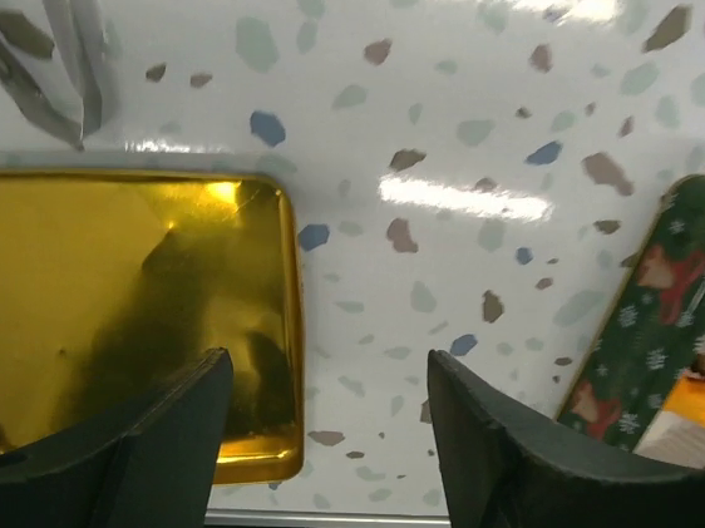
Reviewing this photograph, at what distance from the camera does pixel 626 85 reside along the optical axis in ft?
0.676

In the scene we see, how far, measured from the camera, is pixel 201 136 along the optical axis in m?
0.201

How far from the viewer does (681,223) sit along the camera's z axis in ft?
0.713

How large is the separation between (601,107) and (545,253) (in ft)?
0.229

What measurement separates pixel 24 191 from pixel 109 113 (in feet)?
0.162

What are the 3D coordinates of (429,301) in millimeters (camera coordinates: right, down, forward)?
(38, 19, 244)

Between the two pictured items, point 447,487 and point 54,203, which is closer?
point 447,487

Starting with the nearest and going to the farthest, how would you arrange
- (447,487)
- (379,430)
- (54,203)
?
(447,487)
(54,203)
(379,430)

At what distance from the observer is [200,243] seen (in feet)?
0.710

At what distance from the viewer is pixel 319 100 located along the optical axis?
19.9cm

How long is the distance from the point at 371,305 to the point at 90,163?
5.46 inches

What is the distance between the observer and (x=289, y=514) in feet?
0.998

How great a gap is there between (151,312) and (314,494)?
0.155m

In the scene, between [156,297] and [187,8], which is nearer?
[187,8]

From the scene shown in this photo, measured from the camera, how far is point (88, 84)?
0.189 metres

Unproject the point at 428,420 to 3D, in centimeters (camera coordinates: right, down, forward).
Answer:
(4.4, 9.0, 27.9)

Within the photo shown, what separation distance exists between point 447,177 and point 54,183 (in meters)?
0.165

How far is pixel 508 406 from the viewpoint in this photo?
0.317 ft

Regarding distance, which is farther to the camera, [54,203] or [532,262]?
[532,262]

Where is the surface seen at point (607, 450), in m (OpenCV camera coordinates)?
(0.040, 0.029, 0.075)

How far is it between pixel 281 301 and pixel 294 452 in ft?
0.315

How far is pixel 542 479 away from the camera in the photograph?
61 mm

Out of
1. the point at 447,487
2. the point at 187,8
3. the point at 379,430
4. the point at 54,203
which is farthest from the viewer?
the point at 379,430
